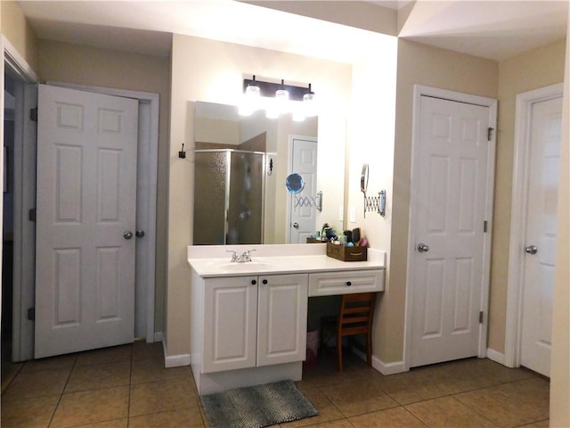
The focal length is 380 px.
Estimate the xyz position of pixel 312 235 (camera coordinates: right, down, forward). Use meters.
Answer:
(0.22, 0.18, 3.07)

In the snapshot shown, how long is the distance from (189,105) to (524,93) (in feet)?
8.08

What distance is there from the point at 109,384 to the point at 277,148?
2018 millimetres

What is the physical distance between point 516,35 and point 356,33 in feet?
3.47

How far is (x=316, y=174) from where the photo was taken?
120 inches

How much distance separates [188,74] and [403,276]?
2.13 meters

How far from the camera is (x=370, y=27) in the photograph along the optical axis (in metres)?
2.51

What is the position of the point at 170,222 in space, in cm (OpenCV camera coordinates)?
(-82, 6, 269)

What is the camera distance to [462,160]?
113 inches

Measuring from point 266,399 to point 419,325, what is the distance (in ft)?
4.13

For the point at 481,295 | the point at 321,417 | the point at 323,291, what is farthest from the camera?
the point at 481,295

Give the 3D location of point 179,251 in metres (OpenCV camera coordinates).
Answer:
(-0.76, 0.27, 2.72)

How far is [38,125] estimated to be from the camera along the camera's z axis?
106 inches

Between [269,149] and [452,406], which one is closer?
[452,406]

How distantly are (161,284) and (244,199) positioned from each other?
42.5 inches

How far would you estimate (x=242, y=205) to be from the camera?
2834 millimetres

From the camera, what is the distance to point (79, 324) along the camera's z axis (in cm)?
290

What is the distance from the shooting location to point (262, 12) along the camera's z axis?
2.30m

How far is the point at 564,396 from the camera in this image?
1.38 metres

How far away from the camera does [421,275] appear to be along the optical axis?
2.78 metres

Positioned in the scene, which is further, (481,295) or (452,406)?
(481,295)

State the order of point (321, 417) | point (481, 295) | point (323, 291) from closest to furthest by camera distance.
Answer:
point (321, 417), point (323, 291), point (481, 295)
